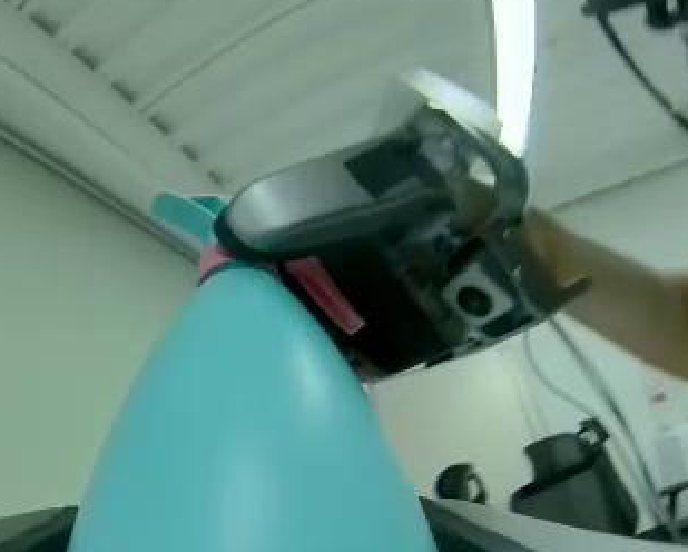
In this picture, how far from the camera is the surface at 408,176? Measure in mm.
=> 132
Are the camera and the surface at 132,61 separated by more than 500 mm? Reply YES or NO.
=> YES.
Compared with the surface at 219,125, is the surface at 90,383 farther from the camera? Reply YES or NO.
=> NO.
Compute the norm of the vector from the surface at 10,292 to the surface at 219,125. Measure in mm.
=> 1349
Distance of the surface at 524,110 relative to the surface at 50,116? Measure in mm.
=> 2133
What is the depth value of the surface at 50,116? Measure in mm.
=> 1007
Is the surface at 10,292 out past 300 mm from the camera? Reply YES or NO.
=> YES.
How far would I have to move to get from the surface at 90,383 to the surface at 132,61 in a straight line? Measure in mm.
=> 1445
